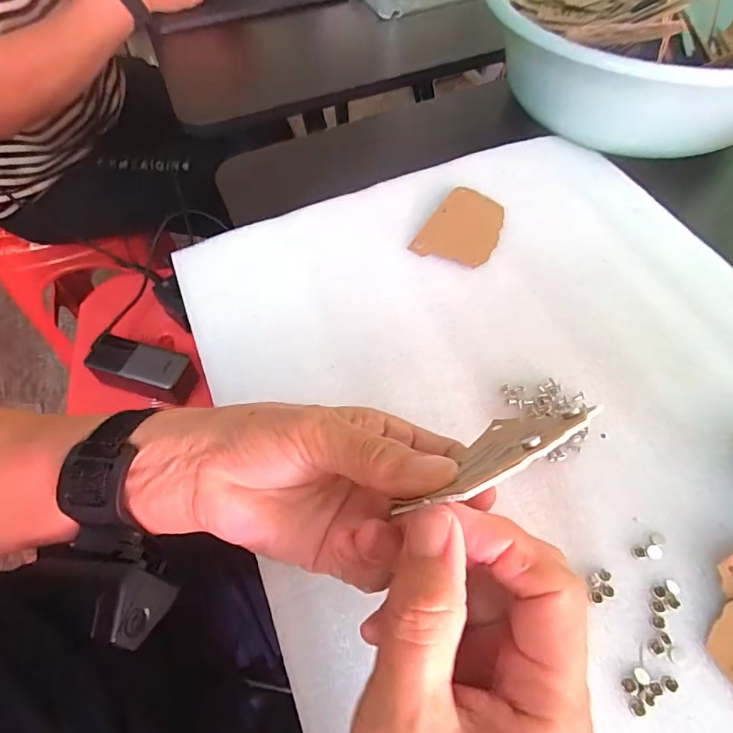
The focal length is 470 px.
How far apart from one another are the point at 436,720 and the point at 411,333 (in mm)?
227

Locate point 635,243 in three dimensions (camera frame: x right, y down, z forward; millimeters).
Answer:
(207, -95, 363)

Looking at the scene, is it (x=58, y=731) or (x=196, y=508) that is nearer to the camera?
(x=196, y=508)

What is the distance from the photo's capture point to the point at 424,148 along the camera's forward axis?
499mm

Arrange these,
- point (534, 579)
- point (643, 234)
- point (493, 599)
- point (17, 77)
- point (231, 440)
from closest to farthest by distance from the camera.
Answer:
point (534, 579) < point (493, 599) < point (231, 440) < point (643, 234) < point (17, 77)

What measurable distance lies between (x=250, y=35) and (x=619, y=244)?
55.2 centimetres

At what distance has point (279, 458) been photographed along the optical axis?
0.636ft

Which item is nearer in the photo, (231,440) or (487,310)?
(231,440)

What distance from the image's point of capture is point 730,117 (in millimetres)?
359

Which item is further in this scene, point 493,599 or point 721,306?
point 721,306

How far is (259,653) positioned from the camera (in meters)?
0.337

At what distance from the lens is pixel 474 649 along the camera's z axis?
17.1cm

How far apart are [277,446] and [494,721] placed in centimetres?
11.7

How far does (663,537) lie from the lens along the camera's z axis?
0.244 metres

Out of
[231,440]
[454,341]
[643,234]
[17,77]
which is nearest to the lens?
[231,440]

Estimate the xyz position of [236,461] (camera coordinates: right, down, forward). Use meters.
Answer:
(-0.055, 0.040, 0.200)

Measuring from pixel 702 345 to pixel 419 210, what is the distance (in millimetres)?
219

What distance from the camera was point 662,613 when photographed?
227 mm

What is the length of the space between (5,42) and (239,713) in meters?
0.730

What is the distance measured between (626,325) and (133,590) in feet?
1.061

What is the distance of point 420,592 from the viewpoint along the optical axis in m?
0.139

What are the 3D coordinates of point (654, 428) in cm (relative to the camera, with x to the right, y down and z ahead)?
(17.2, 3.7, 28.3)

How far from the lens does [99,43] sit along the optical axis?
23.09 inches
